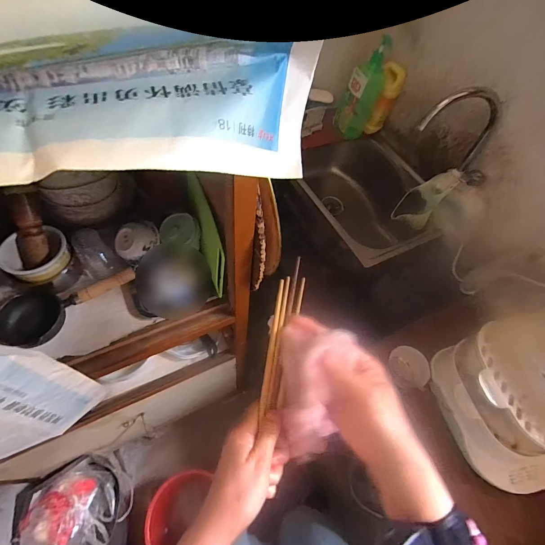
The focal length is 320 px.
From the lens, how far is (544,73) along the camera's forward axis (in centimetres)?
67.0

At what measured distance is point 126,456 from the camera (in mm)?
1195

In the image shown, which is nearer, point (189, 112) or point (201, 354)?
point (189, 112)

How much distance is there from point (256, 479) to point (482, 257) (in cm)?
87.1

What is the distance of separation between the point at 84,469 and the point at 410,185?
1.375m

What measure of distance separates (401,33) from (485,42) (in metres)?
0.230

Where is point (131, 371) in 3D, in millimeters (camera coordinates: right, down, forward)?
(-347, 244, 780)

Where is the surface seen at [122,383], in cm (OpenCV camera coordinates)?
(-36.3, 26.8, 76.4)

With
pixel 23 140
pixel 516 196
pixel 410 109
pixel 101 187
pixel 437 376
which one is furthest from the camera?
pixel 410 109

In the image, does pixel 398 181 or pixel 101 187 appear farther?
pixel 398 181

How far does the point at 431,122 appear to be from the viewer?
938 millimetres

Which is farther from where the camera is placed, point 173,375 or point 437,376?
point 173,375

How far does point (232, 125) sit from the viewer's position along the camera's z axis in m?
0.209

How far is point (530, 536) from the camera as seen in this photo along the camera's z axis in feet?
1.848

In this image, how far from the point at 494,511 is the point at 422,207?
2.413 ft

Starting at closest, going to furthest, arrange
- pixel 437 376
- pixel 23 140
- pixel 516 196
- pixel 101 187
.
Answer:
pixel 23 140 → pixel 101 187 → pixel 437 376 → pixel 516 196

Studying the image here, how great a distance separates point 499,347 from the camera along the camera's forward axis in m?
0.557

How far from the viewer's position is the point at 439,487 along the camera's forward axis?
11.90 inches

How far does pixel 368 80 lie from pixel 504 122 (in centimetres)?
38.1

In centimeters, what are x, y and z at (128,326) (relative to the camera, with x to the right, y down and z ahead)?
(-27.5, 10.3, 60.4)

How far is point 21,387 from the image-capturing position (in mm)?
336

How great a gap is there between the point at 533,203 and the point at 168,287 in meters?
0.872

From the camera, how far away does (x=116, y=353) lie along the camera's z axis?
0.577m
